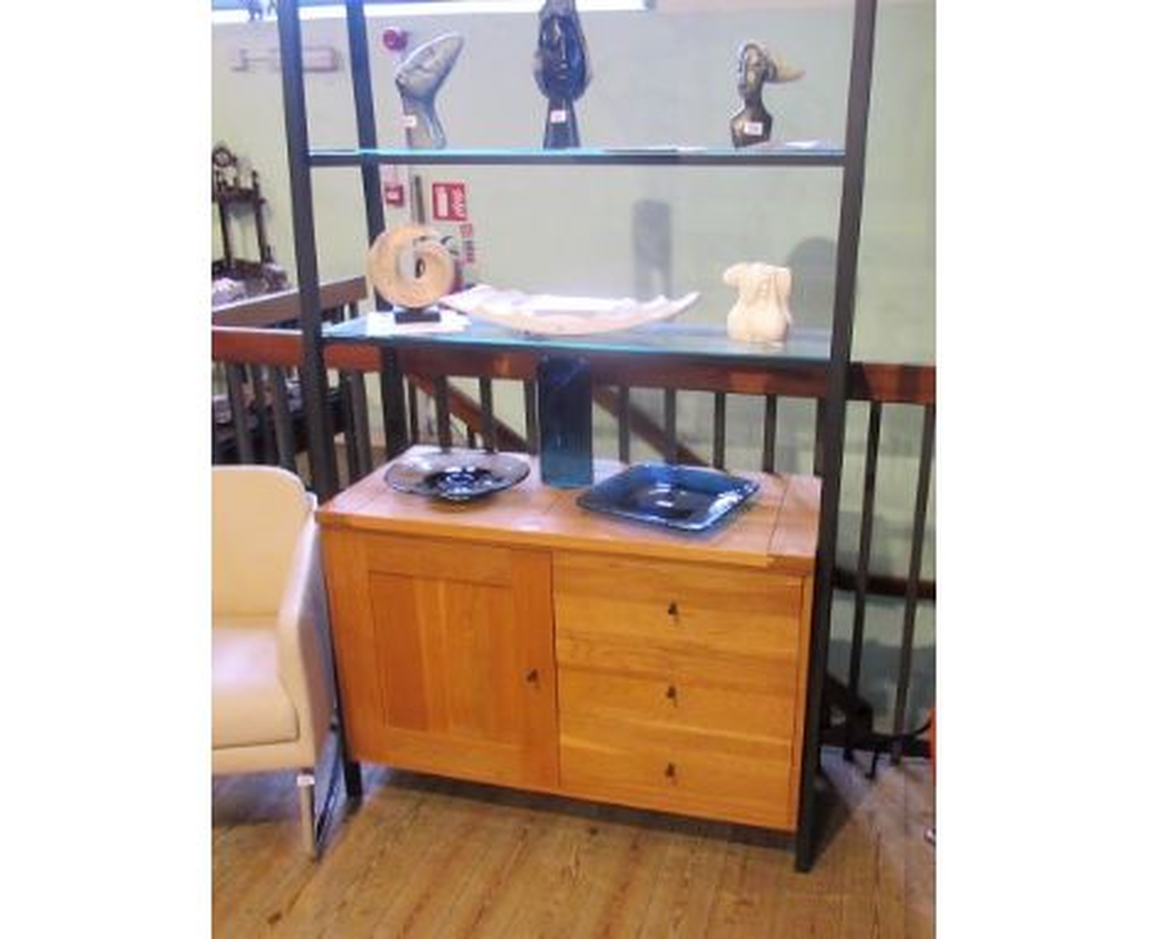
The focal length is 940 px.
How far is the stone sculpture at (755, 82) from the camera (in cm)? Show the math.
Edges: (776, 58), (732, 145)
True span ≈ 17.8 cm
Span in the image = √((776 - 732)² + (145 - 58)²) = 97 px
Depth = focal length × true span / span in the image = 940 × 17.8 / 97 = 172.5 cm
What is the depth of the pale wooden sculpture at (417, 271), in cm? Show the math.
Edges: (367, 267), (456, 267)
True span ≈ 19.1 cm
Span in the image = 456 - 367 = 89 px
Depth = focal length × true span / span in the image = 940 × 19.1 / 89 = 201.7 cm
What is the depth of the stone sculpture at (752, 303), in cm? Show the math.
Edges: (757, 261), (757, 344)
True span ≈ 16.0 cm
Span in the image = 344 - 261 = 83 px
Depth = focal length × true span / span in the image = 940 × 16.0 / 83 = 181.2 cm
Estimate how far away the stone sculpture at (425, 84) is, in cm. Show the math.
Edges: (434, 37), (415, 148)
True span ≈ 23.8 cm
Span in the image = √((434 - 415)² + (148 - 37)²) = 113 px
Depth = focal length × true span / span in the image = 940 × 23.8 / 113 = 198.0 cm
